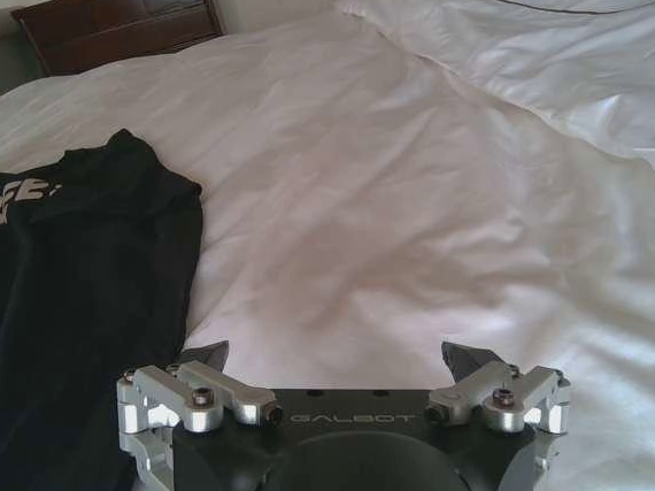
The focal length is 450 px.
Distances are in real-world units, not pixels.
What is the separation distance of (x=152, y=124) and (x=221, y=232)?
432 millimetres

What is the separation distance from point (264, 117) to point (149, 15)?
262.2cm

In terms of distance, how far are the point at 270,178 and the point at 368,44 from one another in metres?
0.544

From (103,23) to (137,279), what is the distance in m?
2.980

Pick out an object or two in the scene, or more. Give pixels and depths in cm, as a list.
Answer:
- T-shirt (58, 267): 41.5 cm

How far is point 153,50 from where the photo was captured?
9.287 feet

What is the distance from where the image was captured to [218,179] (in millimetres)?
512

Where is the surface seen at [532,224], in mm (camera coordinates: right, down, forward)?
(151, -15, 335)

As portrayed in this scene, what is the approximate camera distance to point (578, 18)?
0.566 metres

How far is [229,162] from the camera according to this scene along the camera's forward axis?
1.798 ft

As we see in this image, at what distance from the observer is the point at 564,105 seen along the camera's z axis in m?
0.406

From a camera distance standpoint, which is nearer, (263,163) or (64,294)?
(64,294)

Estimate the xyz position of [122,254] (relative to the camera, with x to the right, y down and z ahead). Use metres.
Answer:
(-0.189, 0.008, 0.409)

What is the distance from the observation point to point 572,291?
0.273m

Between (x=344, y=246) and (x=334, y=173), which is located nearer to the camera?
(x=344, y=246)

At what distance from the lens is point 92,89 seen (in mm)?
1129

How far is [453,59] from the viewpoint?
2.152ft

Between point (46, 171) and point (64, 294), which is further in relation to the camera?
point (46, 171)
